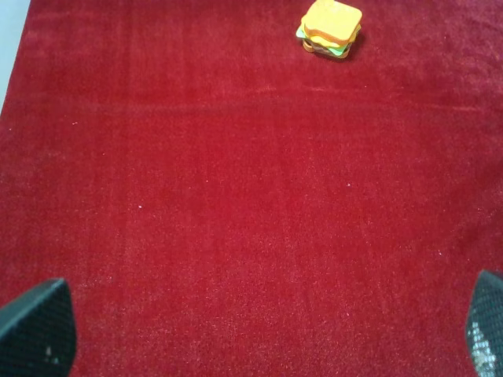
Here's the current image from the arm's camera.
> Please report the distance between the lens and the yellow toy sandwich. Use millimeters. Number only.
470
